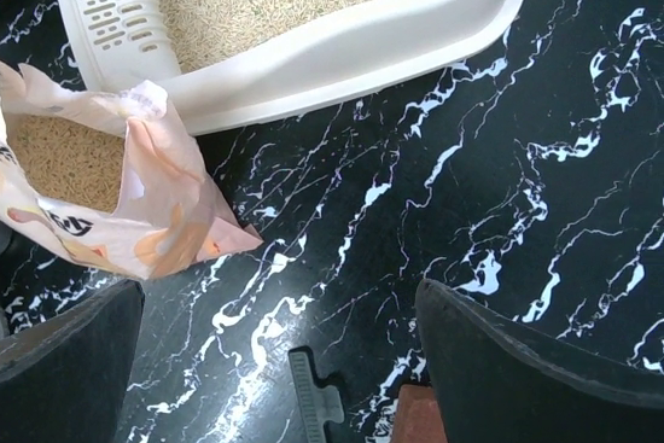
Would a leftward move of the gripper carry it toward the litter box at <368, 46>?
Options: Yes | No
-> No
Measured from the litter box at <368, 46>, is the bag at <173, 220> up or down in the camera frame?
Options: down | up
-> down
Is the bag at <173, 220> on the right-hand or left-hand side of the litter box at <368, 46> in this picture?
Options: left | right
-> left
